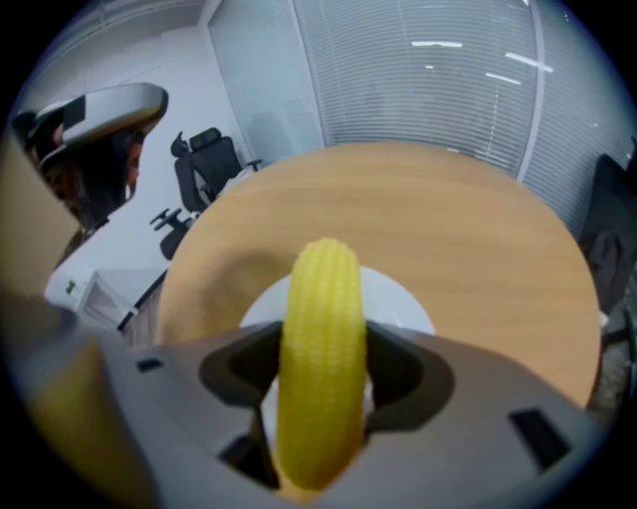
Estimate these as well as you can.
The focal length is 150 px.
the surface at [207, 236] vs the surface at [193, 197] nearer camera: The surface at [207, 236].
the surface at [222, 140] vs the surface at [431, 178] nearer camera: The surface at [431, 178].
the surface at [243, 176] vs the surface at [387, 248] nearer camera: The surface at [387, 248].
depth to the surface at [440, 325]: 9 centimeters.
